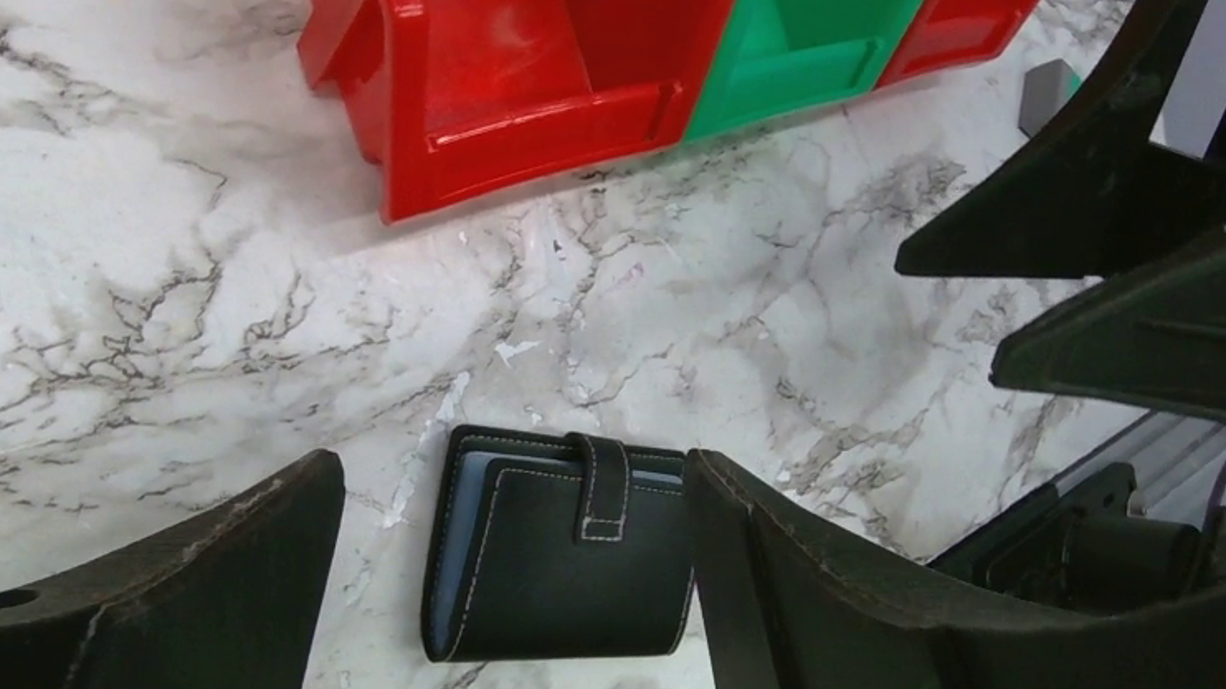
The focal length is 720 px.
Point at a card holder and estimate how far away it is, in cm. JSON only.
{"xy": [560, 574], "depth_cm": 24.8}
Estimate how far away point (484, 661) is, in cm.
25.8
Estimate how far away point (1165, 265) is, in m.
0.187
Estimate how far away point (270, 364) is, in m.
0.222
